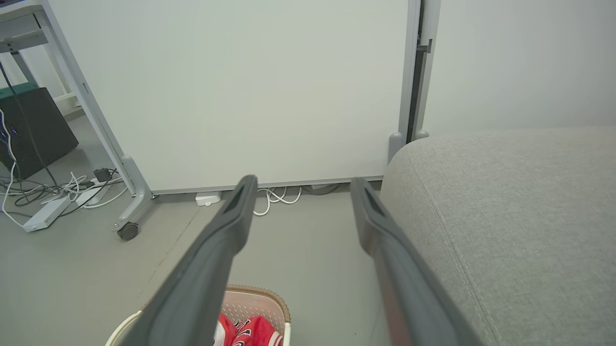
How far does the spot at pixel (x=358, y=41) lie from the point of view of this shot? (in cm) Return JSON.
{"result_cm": 61.4}
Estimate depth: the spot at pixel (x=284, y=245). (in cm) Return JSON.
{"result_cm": 71.7}
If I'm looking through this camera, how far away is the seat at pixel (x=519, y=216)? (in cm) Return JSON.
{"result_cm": 25.1}
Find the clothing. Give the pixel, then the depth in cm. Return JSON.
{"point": [250, 329], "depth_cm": 40.0}
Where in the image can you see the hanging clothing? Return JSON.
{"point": null}
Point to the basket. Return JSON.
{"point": [255, 308]}
